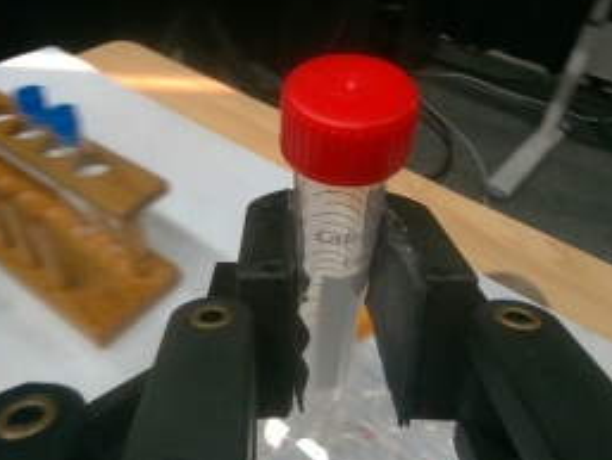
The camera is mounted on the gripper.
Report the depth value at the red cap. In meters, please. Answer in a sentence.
It's about 0.070 metres away.
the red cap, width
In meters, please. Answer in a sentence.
That'd be about 0.018 metres.
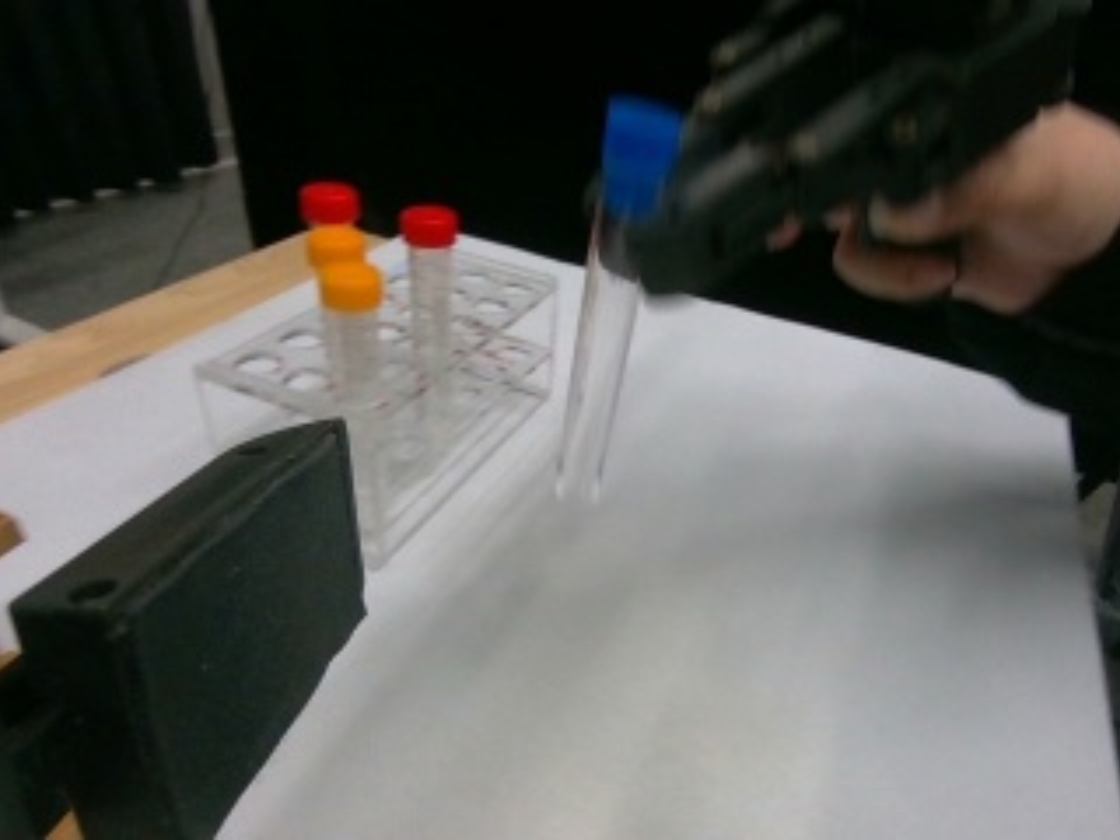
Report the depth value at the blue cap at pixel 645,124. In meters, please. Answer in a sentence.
It's about 0.161 metres away.
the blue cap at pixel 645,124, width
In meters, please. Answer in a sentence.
That'd be about 0.014 metres.
